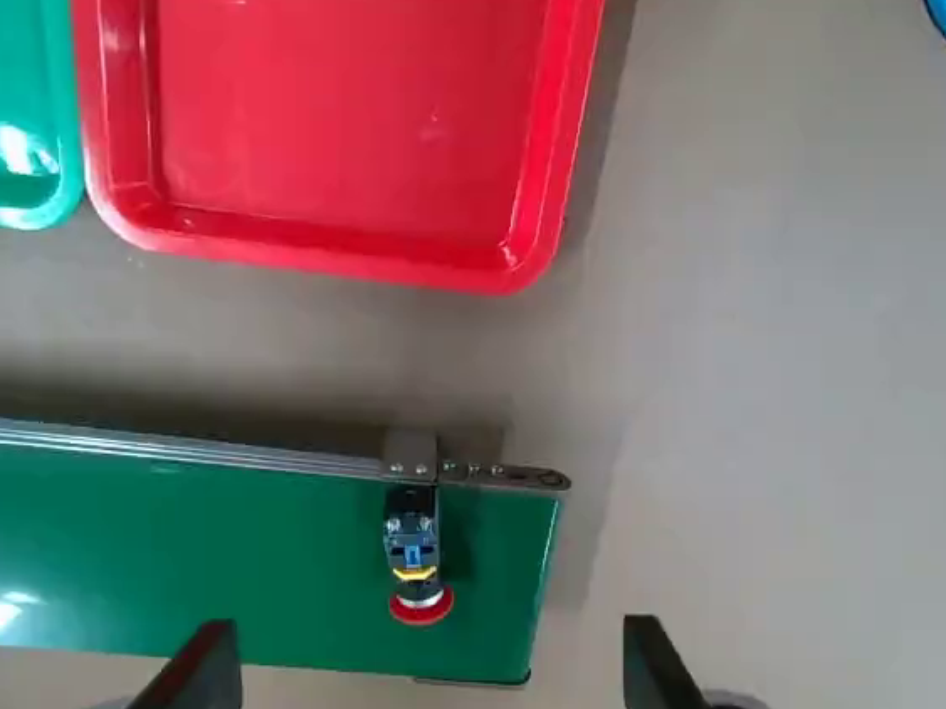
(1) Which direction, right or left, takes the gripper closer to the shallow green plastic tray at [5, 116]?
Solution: Left.
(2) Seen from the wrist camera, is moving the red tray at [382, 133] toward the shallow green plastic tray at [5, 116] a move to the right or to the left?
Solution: Left.
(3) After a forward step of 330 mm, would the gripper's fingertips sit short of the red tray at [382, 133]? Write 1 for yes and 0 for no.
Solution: 0
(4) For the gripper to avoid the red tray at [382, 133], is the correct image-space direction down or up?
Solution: Down.
